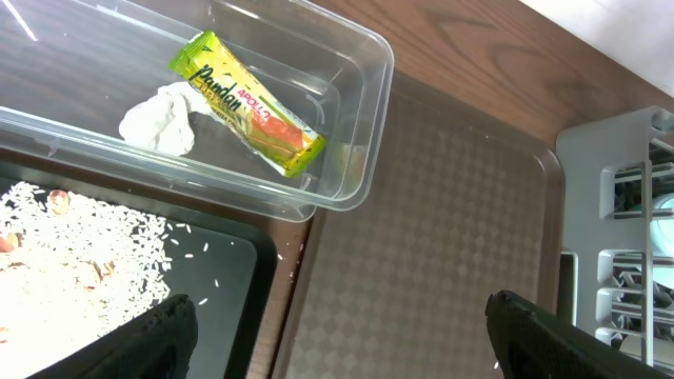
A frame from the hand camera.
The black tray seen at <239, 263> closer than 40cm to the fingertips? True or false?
True
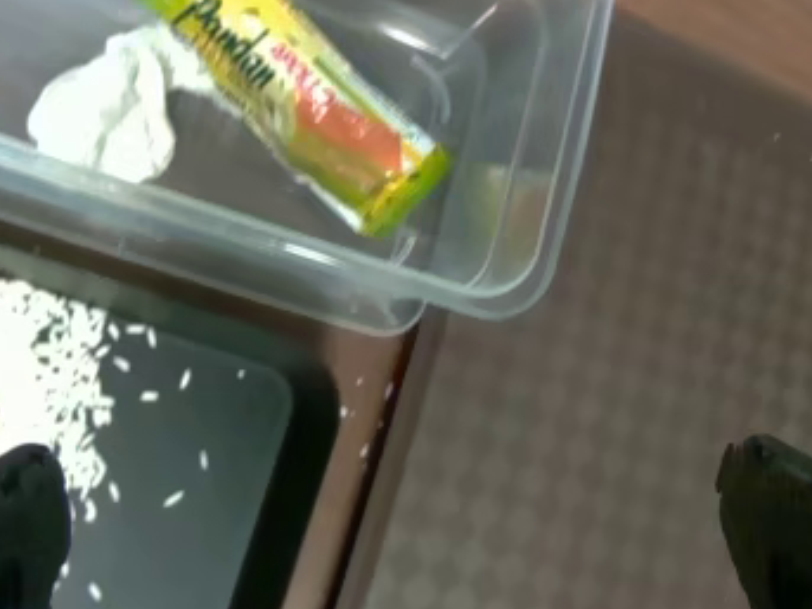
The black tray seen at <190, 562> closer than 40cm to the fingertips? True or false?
True
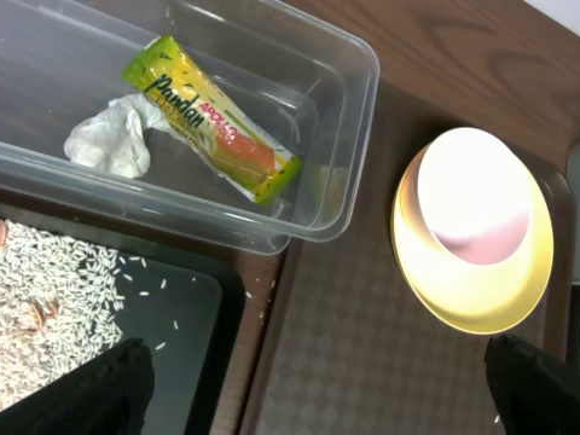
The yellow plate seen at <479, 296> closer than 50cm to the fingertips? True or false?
True
